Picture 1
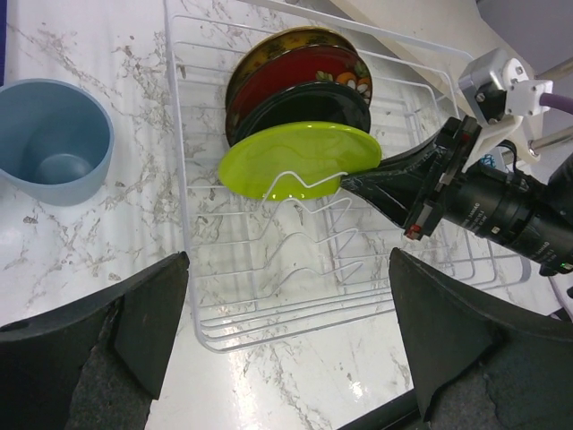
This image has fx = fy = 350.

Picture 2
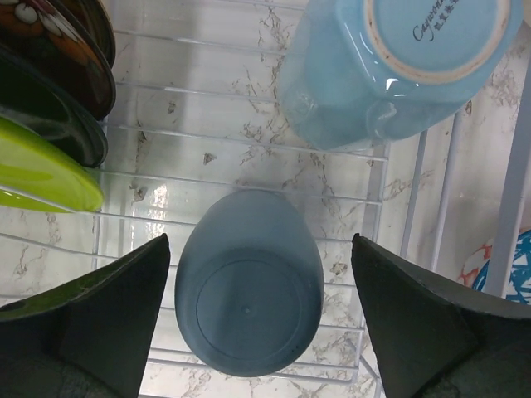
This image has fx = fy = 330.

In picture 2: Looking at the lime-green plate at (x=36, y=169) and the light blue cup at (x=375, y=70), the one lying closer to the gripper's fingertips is the light blue cup.
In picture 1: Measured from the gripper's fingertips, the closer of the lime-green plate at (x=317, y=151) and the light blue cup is the lime-green plate.
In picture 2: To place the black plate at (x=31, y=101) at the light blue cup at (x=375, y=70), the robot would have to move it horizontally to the right in the image.
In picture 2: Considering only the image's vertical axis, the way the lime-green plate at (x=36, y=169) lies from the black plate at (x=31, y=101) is down.
